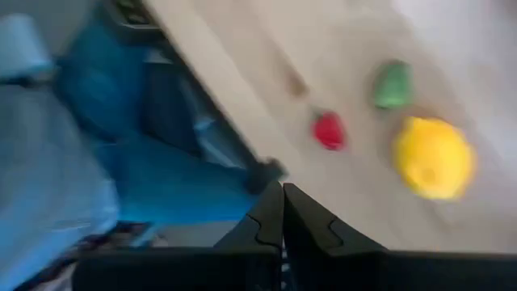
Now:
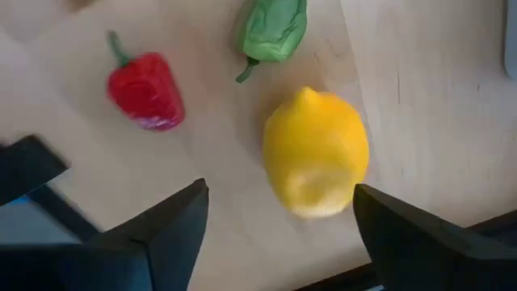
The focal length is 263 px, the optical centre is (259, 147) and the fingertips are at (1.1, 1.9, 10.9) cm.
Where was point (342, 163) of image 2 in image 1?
[443, 162]
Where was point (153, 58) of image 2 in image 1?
[331, 114]
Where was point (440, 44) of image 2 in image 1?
out of view
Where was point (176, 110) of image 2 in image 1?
[343, 138]
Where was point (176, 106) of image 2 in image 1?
[343, 137]
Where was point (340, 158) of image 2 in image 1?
[441, 158]
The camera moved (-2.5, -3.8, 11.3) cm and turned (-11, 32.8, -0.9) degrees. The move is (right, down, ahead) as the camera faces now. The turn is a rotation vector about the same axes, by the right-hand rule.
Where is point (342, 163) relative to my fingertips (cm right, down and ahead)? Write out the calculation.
Match in image 1: (443, 162)
Lens distortion: small
Without the rotation = (443, 162) rotated by (11, -32.8, 0.9) degrees = (269, 113)
Shift in x = 269 - 342 = -73 px
Pixels from centre = 269 - 259 = 10 px
Depth = (focal length * move right - pixels from centre * move ahead) / shift = (263 * (-2.5) - 10 * 11.3) / (-73) = (-657.5 - 113) / (-73) = -770.5 / (-73) = 10.6 cm
Right of the camera = (x - centre x) * depth / focal length = (342 - 259) * 10.6 / 263 = 3.3 cm
Down from the camera = (y - centre y) * depth / focal length = (163 - 147) * 10.6 / 263 = 0.6 cm
Offset = (right, down, depth) - fingertips = (3.3, 0.6, 10.6) - (1.1, 1.9, 10.9) = (2.2, -1.3, -0.3) cm
If I closed now, would that point be between the fingertips? maybe
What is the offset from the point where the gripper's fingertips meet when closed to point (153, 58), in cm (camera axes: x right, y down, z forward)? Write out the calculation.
Match in image 1: (331, 114)
Lens distortion: small
Without the rotation = (331, 114) rotated by (11, -32.8, 0.9) degrees = (176, 59)
Shift in x = 176 - 153 = 23 px
Pixels from centre = 176 - 259 = -83 px
Depth = (focal length * move right - pixels from centre * move ahead) / shift = (263 * (-2.5) - (-83) * 11.3) / 23 = (-657.5 - (-937.9)) / 23 = 280.4 / 23 = 12.2 cm
Right of the camera = (x - centre x) * depth / focal length = (153 - 259) * 12.2 / 263 = -4.9 cm
Down from the camera = (y - centre y) * depth / focal length = (58 - 147) * 12.2 / 263 = -4.1 cm
Offset = (right, down, depth) - fingertips = (-4.9, -4.1, 12.2) - (1.1, 1.9, 10.9) = (-6.0, -6.0, 1.3) cm
If I closed now, would that point be between the fingertips? no
